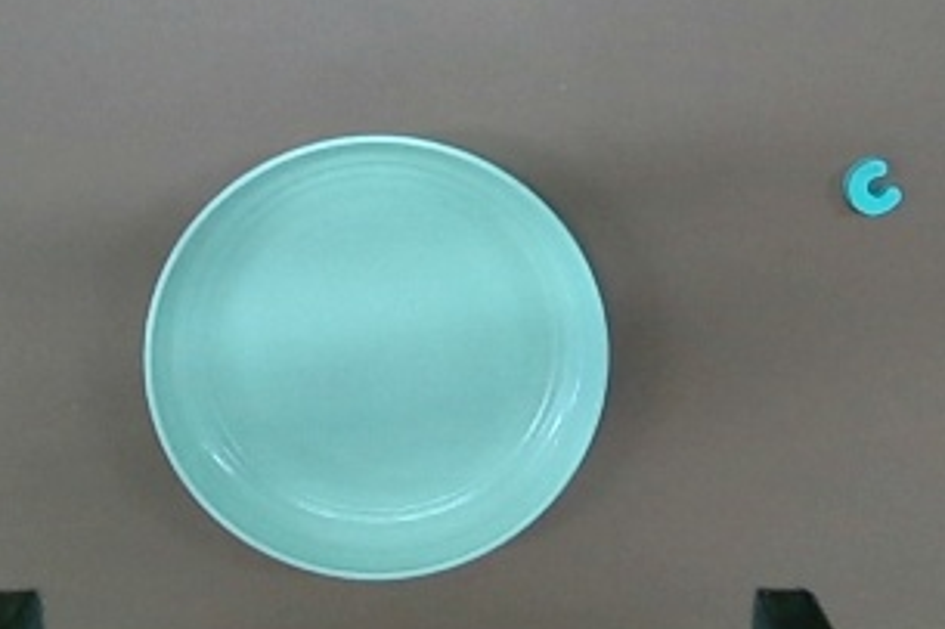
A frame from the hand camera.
> Before I pick it up, is the green plate wider than 100mm? True or false?
true
> How far is the green plate from where the picture was taken? Roughly is fine.
approx. 534mm
